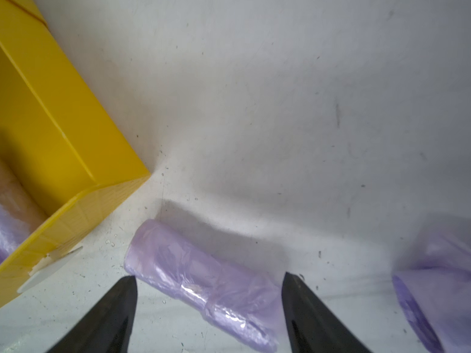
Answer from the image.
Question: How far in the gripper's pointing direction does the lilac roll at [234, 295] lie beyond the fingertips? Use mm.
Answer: 12 millimetres

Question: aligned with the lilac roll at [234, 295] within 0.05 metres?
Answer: yes

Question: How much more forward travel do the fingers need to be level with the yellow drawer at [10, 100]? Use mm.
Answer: 122 millimetres

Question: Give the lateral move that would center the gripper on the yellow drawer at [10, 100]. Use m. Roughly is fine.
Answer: 0.18 metres to the left

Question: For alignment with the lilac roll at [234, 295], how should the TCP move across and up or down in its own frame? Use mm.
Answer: 14 millimetres to the right and 24 millimetres down

